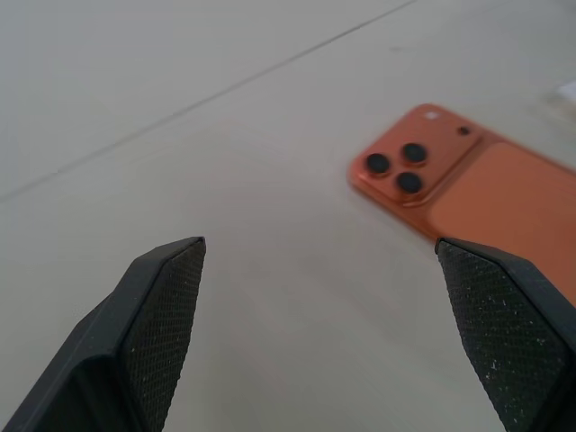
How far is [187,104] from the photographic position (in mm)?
254

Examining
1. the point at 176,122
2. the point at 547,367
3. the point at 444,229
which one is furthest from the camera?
the point at 176,122

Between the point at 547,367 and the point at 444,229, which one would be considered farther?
the point at 444,229

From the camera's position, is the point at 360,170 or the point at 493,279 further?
the point at 360,170

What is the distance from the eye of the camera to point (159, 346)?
6.8 cm

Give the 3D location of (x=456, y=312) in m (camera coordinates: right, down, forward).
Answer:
(0.044, 0.025, 0.092)

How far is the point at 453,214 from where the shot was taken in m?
0.167

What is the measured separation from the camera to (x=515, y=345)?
6.8 cm

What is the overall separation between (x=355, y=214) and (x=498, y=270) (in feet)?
0.371

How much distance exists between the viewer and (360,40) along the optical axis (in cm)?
27.3

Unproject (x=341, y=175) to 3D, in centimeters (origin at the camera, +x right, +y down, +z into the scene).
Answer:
(3.0, -2.4, 20.1)

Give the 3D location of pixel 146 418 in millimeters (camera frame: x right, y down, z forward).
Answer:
(-25, 36, 63)

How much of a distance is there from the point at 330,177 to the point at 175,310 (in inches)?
5.51

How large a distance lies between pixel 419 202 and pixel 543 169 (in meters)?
0.065

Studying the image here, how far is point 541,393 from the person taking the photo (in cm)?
6.0

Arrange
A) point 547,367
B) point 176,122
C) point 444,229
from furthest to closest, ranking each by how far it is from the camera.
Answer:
point 176,122, point 444,229, point 547,367

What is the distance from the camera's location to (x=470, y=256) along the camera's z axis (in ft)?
0.278

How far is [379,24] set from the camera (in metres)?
0.283

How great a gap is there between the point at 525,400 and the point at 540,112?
0.202 meters

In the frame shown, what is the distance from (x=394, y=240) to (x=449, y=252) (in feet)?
0.253

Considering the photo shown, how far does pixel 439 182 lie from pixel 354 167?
1.75 inches

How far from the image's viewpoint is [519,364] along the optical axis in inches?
2.60

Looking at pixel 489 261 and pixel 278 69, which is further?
pixel 278 69
